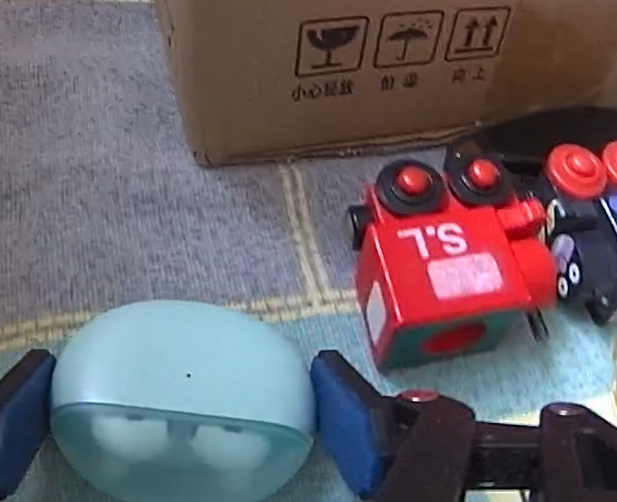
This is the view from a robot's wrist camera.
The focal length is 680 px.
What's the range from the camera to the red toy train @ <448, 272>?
The range from the camera to the red toy train @ <448, 272> is 16.2 centimetres.

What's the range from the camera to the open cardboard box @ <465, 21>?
The range from the camera to the open cardboard box @ <465, 21> is 18.9 centimetres.

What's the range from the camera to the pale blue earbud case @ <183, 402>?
The range from the camera to the pale blue earbud case @ <183, 402> is 12.6 centimetres.

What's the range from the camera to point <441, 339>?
The range from the camera to point <441, 339> is 16.4 centimetres.

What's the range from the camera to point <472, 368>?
The range from the camera to point <472, 368> is 17.8 centimetres.

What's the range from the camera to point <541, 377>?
The range from the camera to point <541, 377> is 17.9 centimetres.

